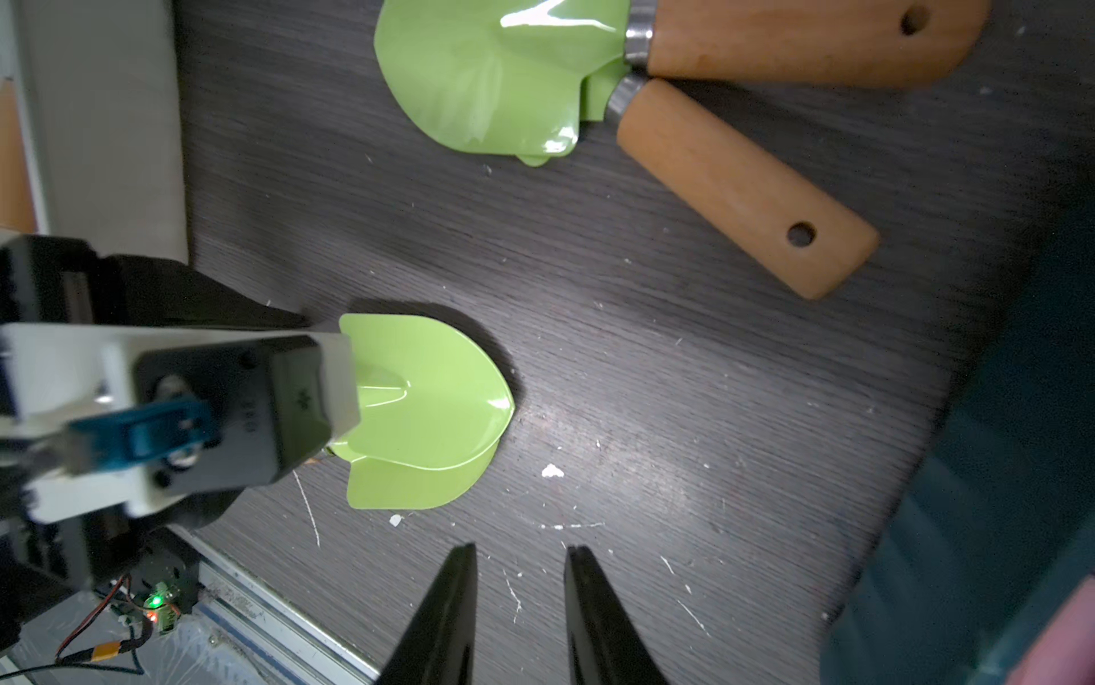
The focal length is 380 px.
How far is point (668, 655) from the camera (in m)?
0.185
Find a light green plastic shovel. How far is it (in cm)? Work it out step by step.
Pixel: (435, 398)
Endpoints: (415, 508), (430, 318)
Span in the image = sqrt((430 - 415)**2 + (508 - 318)**2) = 191 px
Physical span ~ 9.0 cm
Distance = focal length * physical span / span in the image = 380 * 9.0 / 191 = 17.9 cm
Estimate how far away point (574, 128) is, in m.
0.136
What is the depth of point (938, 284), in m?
0.123
